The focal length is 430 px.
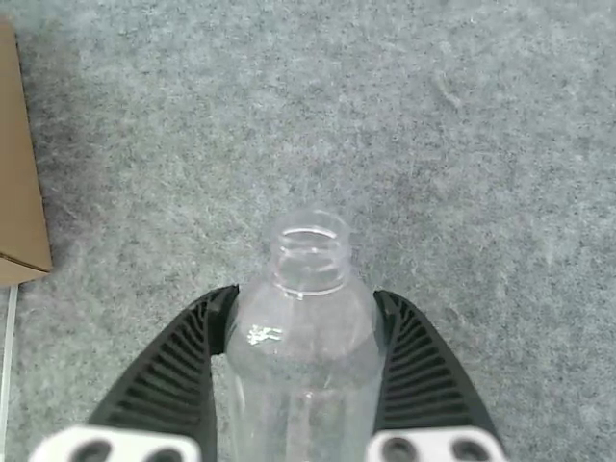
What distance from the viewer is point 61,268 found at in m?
0.22

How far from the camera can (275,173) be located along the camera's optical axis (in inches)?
9.43

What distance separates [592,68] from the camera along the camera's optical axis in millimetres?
275

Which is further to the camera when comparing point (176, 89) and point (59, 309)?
point (176, 89)

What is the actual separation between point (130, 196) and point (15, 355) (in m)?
0.09

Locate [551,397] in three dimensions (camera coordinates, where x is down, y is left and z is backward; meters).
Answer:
(0.078, -0.110, -0.204)

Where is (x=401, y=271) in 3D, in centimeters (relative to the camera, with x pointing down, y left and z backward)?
(2.0, -4.3, -22.3)

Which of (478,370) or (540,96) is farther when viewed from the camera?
(540,96)

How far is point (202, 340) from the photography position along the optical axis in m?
0.11

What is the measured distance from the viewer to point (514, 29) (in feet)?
0.93

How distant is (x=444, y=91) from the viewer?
10.36 inches

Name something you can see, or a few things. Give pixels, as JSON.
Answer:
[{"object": "uncapped bottle", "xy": [303, 337]}]

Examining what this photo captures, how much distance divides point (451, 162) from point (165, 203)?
6.30 inches

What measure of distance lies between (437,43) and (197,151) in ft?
0.54

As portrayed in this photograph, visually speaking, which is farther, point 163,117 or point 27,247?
point 163,117

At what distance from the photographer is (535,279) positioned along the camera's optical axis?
224 millimetres

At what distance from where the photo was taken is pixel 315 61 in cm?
26.7

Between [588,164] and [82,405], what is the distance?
0.956 feet
